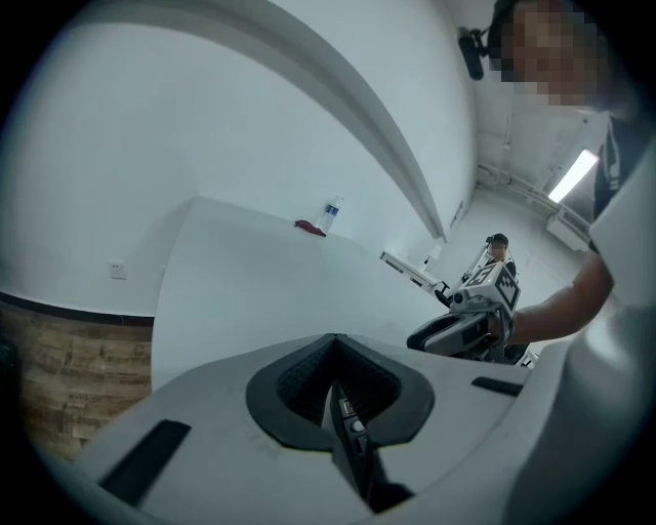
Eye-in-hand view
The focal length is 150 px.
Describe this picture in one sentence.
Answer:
A fisheye view from a gripper shows a white table with a bottle and a small dark red item near its far edge, a person holding another gripper device on the right, and someone else in the background of a white-walled room.
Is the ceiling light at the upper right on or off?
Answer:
Switched on
Which one is deeper in the image, the small bottle near <328, 214> or the spot at pixel <401, 239>? Answer in JSON.
Answer:
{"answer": "spot at pixel <401, 239>"}
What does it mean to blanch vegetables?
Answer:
Boil briefly, then cool in ice water
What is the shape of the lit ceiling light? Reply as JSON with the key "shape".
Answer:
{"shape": "long rectangle"}
Tell me the distance from the viewpoint to the spot at pixel <350, 193>. I need it in m. Answer in JSON.
Answer:
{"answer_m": 0.785}
